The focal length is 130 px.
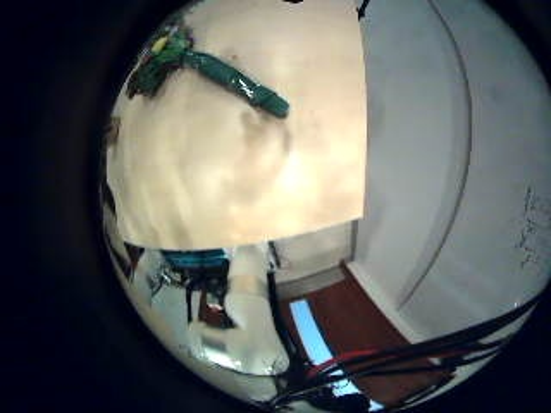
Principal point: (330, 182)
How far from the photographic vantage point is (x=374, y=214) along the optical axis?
1073 mm

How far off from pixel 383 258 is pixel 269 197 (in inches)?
46.20

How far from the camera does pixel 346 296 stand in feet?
3.922

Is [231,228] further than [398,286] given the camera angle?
No

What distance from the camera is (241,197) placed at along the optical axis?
252 millimetres

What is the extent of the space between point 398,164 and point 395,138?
16.7cm

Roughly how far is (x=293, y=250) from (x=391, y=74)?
1.724 m

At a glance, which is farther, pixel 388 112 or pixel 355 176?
pixel 388 112

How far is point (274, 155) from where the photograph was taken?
260 millimetres

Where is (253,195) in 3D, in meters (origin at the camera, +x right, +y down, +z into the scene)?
(-0.174, 0.030, 0.263)

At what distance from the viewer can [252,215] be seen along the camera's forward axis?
271 millimetres

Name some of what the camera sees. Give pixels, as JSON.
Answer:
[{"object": "bouquet", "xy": [216, 73]}]

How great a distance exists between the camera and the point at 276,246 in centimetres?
116.0

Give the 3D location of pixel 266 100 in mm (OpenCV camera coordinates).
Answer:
(-122, -151, 200)

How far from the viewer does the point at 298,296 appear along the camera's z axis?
47.64 inches

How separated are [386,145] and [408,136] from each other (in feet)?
0.604

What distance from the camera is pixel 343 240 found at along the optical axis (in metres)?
1.504

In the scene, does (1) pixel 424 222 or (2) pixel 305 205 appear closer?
(2) pixel 305 205
